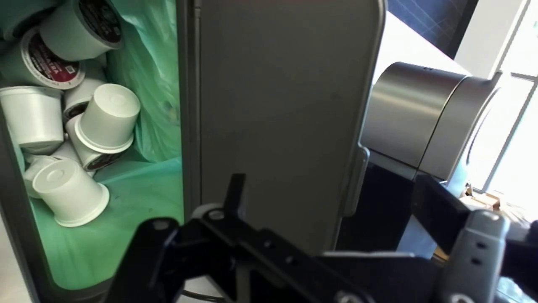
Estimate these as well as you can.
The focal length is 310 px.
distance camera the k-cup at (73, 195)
Close to 26.9 centimetres.
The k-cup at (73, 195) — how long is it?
6.1 centimetres or so.
